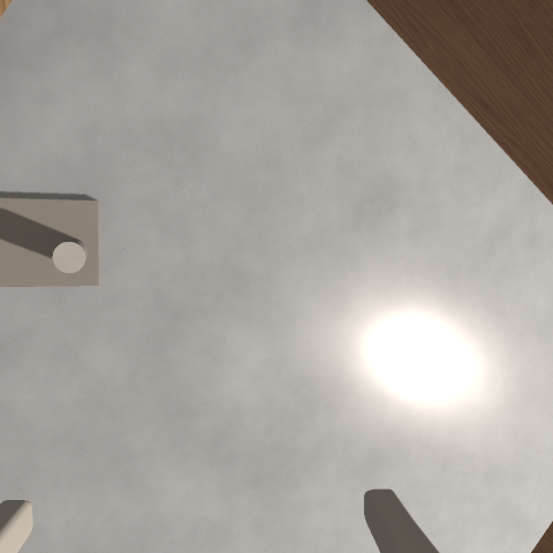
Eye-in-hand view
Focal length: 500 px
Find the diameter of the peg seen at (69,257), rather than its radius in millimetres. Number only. 17
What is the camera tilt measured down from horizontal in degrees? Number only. 69
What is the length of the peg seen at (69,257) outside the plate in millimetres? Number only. 39
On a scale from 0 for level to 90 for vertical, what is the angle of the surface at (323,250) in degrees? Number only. 0
